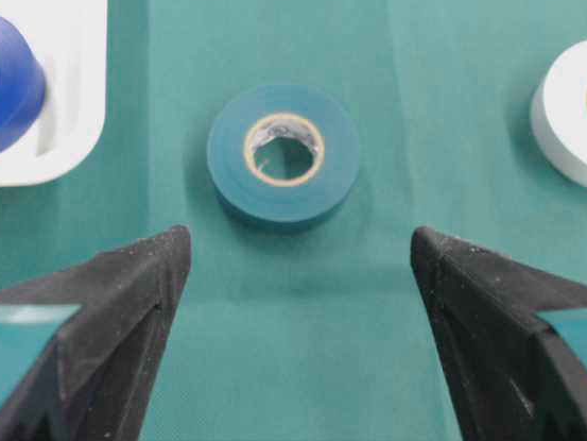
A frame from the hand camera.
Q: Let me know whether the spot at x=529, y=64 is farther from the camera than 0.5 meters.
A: No
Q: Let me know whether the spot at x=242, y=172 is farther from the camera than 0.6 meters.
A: No
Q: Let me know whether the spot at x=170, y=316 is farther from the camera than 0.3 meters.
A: No
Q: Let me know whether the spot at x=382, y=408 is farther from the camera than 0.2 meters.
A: Yes
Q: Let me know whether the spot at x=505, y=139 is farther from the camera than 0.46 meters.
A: No
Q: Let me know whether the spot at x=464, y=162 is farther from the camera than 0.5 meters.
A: No
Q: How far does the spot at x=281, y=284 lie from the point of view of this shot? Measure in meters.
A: 0.310 meters
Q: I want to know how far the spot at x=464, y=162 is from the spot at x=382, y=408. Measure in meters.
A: 0.127 meters
